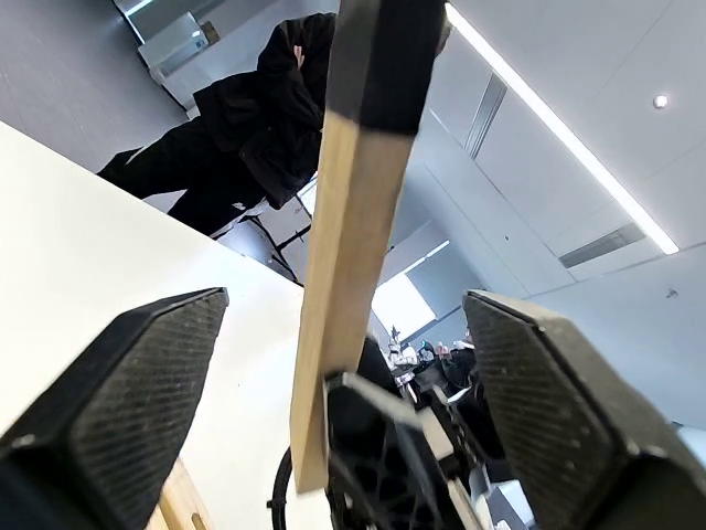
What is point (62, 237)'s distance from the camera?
0.342m

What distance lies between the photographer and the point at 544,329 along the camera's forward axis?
6.5cm

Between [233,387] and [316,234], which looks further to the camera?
[233,387]

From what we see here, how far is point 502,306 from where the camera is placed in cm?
7.8

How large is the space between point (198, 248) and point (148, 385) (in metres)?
0.657

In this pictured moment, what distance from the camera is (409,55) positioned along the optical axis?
0.070 m

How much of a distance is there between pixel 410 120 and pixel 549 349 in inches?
2.18

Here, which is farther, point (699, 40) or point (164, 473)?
point (699, 40)

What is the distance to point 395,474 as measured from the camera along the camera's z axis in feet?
0.337

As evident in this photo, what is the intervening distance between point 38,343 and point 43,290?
0.057 m

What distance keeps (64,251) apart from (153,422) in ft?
1.219

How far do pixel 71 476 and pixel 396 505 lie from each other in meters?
0.087

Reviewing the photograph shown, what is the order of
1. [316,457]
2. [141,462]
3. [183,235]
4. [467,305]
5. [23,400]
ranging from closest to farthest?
[141,462] → [467,305] → [316,457] → [23,400] → [183,235]

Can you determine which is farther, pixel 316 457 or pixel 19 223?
pixel 19 223

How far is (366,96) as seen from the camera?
0.234 feet

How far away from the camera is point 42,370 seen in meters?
0.242

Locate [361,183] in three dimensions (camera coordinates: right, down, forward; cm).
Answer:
(0.2, -2.3, 7.9)

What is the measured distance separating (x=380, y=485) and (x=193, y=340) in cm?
7.0

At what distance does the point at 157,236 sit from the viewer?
1.758ft

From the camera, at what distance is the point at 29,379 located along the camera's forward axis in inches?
9.03

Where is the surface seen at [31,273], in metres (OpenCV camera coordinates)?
(-0.273, -0.008, 0.283)

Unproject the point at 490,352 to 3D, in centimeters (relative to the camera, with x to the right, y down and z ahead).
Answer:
(3.4, 1.8, 8.4)

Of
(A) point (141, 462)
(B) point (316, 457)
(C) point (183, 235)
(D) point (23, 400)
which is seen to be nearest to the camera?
(A) point (141, 462)
